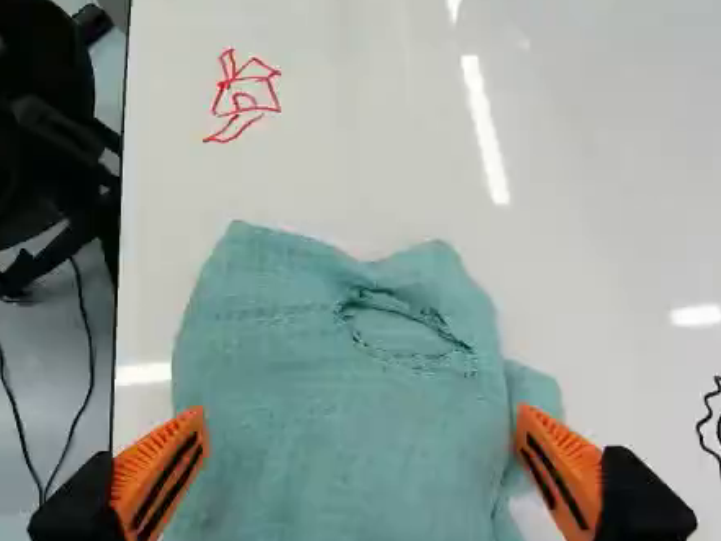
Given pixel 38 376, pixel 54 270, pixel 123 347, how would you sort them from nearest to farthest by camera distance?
pixel 123 347 < pixel 38 376 < pixel 54 270

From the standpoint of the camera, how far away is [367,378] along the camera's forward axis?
6.93 inches

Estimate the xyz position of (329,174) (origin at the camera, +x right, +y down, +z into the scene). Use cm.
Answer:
(-1.9, -5.8, 25.4)

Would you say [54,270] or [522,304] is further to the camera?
[54,270]

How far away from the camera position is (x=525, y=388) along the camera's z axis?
7.37 inches

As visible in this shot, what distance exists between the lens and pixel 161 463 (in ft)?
0.426

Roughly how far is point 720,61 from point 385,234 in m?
0.287

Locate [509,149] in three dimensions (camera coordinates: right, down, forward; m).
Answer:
(0.096, -0.076, 0.265)

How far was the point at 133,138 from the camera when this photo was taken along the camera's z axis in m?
0.263

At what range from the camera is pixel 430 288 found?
19.9 centimetres

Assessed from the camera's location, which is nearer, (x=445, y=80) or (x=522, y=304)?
(x=522, y=304)

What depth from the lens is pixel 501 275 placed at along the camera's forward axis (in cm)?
22.8

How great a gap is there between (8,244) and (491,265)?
0.740m

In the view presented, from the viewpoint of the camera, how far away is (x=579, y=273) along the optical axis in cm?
22.9

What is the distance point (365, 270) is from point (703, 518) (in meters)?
0.212

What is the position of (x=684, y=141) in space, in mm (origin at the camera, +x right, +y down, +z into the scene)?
(215, -84, 270)

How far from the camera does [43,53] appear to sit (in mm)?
544

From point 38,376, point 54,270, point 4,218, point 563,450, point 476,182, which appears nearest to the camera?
point 563,450

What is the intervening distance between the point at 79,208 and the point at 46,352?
22.78 inches

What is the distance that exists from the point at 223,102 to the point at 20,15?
409 mm

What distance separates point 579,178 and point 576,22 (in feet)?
0.451

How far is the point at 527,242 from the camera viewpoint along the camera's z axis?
23.7 cm

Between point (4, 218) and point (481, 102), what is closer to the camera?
point (481, 102)
